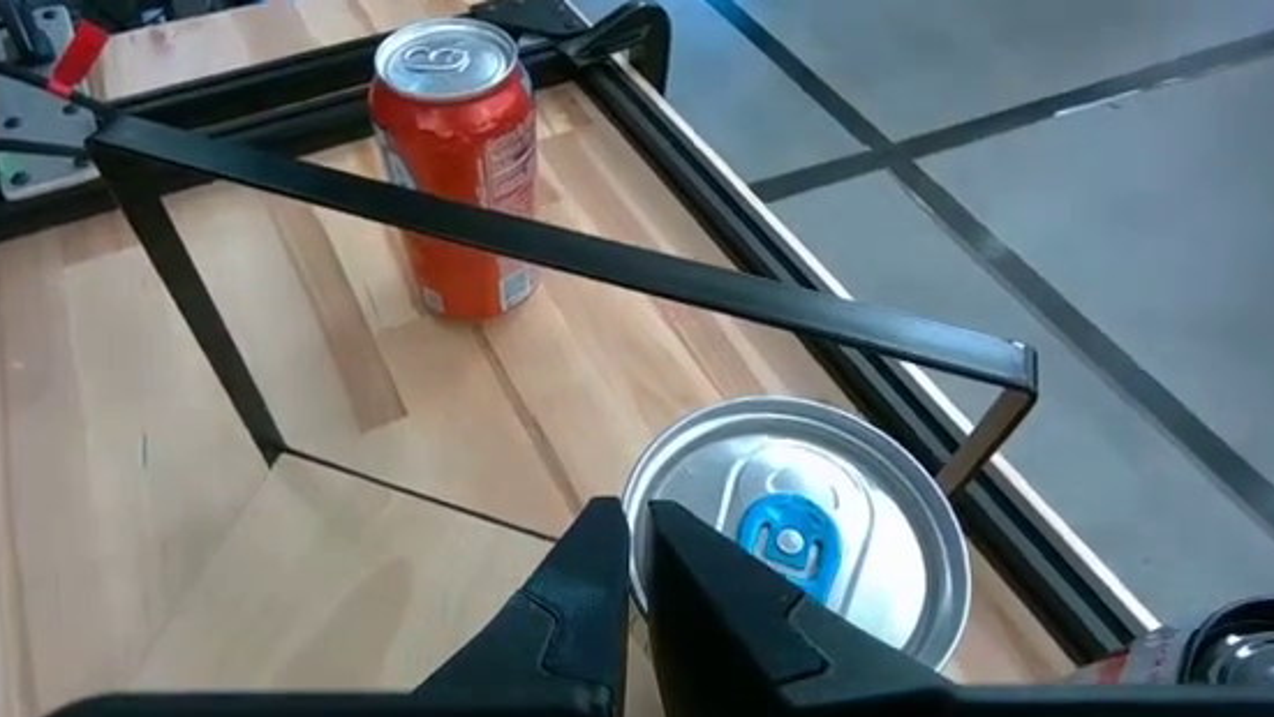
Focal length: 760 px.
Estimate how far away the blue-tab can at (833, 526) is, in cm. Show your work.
Physical size ≈ 5.2 cm
Opposite edges: (624, 489), (967, 551)
Apparent size = √((967 − 624)² + (551 − 489)²) = 349 px
Depth = focal length × physical size / apparent size = 760 × 5.2 / 349 = 11.3 cm
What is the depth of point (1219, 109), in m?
1.910
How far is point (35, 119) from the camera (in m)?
0.422
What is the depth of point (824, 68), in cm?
203.4
